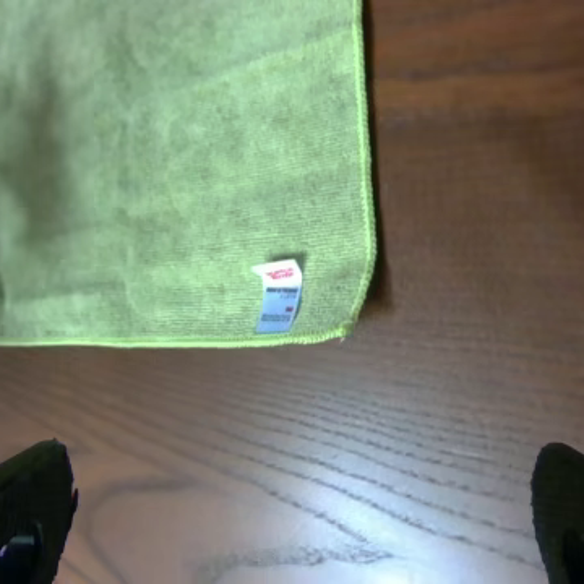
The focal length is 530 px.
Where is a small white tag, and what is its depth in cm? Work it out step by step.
Location: (281, 273)
Opposite edges: (275, 261), (281, 332)
Apparent size = √((281 - 275)² + (332 - 261)²) = 71 px
True size ≈ 3.4 cm
Distance = focal length × true size / apparent size = 530 × 3.4 / 71 = 25.4 cm
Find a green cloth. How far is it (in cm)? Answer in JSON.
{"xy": [174, 146], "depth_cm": 28.7}
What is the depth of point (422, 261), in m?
0.22
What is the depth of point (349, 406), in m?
0.23
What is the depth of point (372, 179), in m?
0.23
